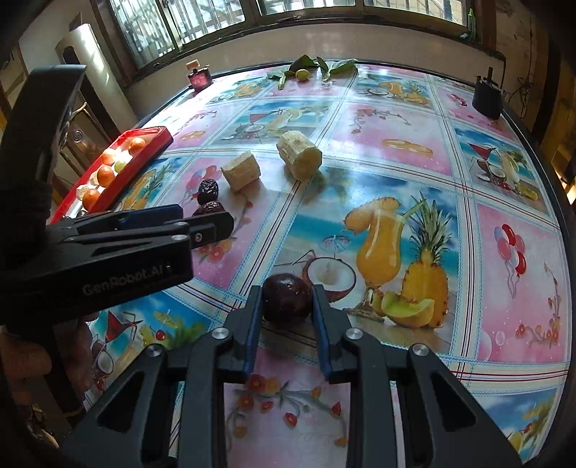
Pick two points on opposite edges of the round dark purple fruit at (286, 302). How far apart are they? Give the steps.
Actual span ≈ 2.7 cm
Opposite edges: (285, 272), (288, 324)
Apparent span = sqrt((288 - 285)^2 + (324 - 272)^2) = 52 px
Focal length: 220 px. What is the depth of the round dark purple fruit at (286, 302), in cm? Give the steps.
Distance from the camera = focal length * actual span / apparent span = 220 * 2.7 / 52 = 11.4 cm
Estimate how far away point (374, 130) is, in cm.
20.9
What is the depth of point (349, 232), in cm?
14.8
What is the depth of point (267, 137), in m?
0.233
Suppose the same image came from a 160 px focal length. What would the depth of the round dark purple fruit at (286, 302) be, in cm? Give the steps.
Distance from the camera = focal length * actual span / apparent span = 160 * 2.7 / 52 = 8.3 cm
